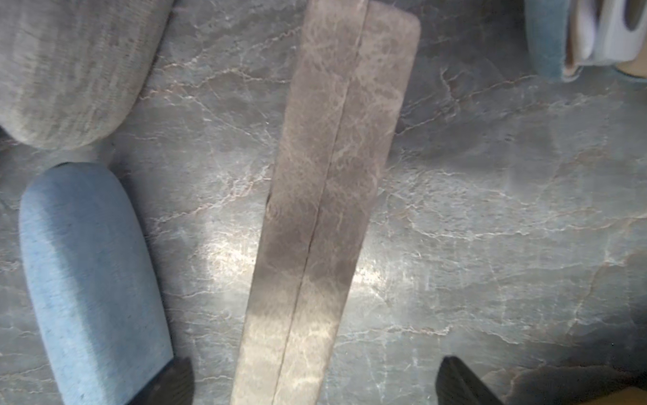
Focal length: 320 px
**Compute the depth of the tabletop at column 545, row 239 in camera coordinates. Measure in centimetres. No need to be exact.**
17 cm

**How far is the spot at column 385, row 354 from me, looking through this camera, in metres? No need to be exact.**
0.20 m

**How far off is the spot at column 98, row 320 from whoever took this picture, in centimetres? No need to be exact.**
13 cm

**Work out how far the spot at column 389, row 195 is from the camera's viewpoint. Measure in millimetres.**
170 mm

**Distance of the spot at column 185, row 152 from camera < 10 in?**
Yep

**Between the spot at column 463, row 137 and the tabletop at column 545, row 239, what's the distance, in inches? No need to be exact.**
3 in

